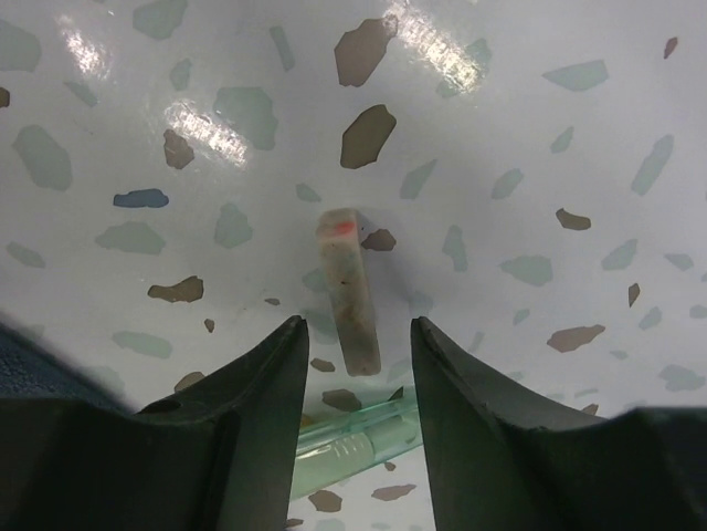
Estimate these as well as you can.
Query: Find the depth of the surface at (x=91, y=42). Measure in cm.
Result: 10.8 cm
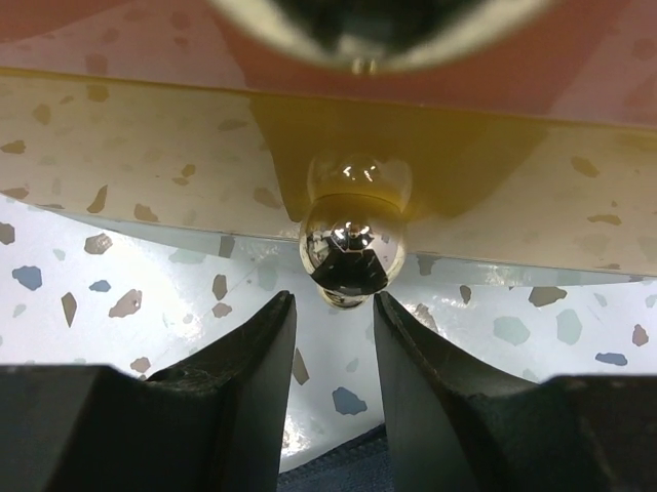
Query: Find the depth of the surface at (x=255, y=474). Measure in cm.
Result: 8.0 cm
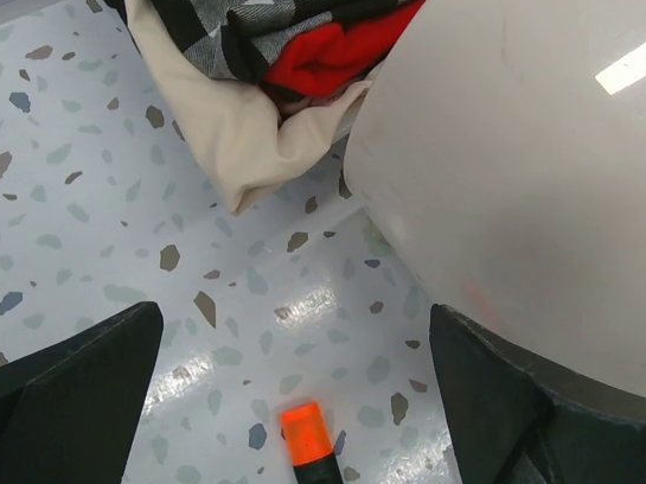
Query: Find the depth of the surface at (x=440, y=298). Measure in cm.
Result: 20.2 cm
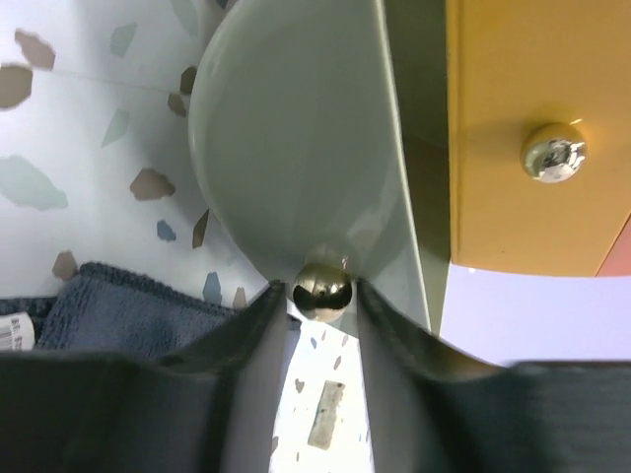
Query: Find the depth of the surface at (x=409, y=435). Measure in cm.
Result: 5.8 cm
